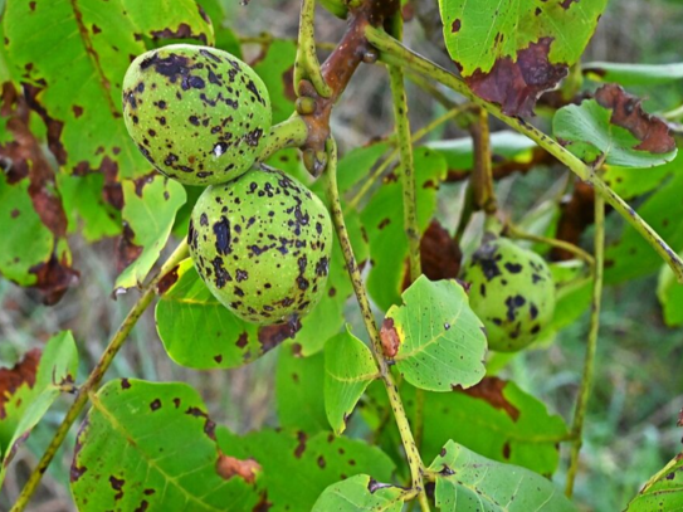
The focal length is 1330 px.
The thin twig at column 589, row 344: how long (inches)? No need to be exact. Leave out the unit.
4

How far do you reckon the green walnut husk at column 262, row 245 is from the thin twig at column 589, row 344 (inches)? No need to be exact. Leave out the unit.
6

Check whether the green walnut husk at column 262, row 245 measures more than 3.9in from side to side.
no

